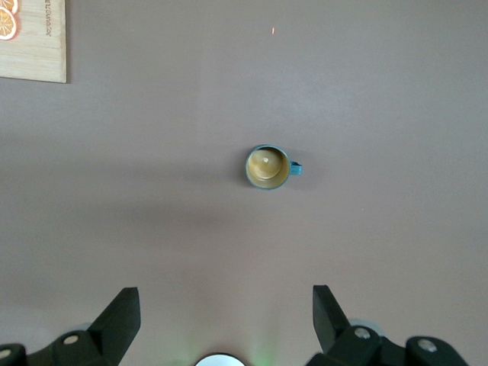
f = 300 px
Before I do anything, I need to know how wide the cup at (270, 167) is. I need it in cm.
9.8 cm
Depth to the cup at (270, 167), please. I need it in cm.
63.3 cm
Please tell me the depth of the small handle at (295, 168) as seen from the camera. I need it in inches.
24.0 in
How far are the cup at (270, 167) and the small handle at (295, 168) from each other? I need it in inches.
2.2 in
